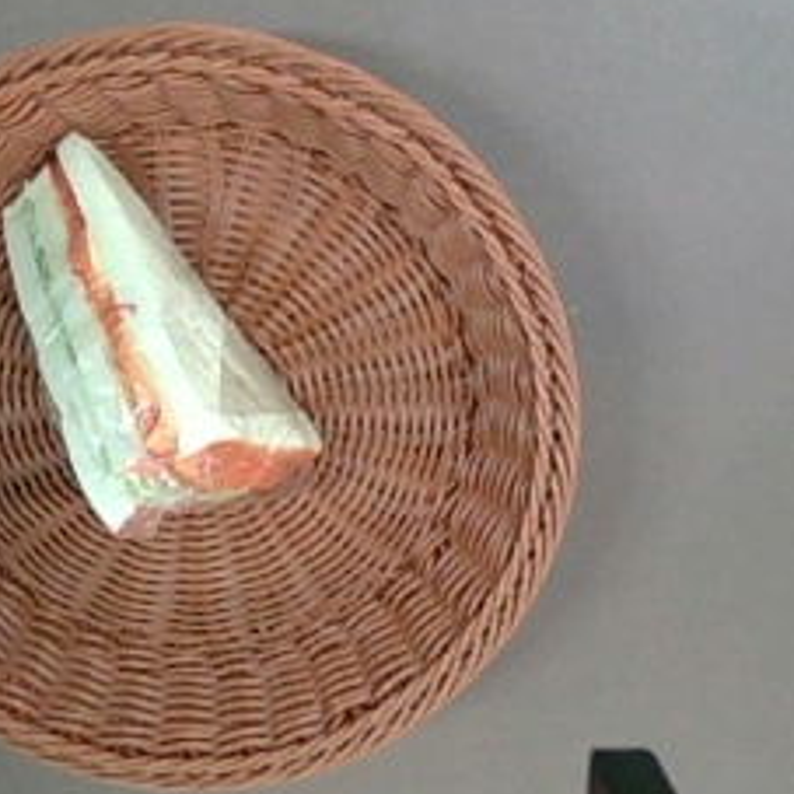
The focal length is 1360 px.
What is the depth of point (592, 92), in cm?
52.7
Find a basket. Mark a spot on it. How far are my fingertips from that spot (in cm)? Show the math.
Where the fingertips would meet: at (280, 743), depth ≈ 16.3 cm
Basket: at (274, 638), depth ≈ 56.0 cm
Ahead = object depth − fingertip depth = 56.0 − 16.3 = 39.7 cm
Right of the fingertips ≈ -3.2 cm
Down from the fingertips ≈ 8.4 cm
Total distance = √(ahead² + right² + down²) = √(39.7² + (-3.2)² + 8.4²) = 40.7 cm
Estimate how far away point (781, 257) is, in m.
0.541
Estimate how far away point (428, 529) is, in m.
0.547
